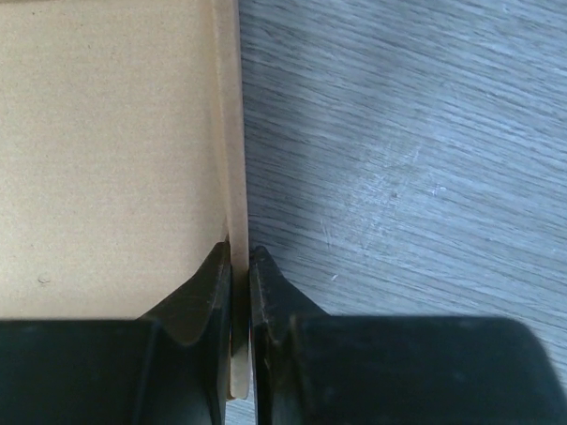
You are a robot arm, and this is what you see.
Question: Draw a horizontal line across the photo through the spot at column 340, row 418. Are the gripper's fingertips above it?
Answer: Yes

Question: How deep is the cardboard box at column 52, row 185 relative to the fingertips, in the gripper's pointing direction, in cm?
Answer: 1.9cm

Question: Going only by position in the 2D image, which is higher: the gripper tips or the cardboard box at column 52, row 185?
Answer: The cardboard box at column 52, row 185

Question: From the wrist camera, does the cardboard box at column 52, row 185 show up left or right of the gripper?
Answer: Left

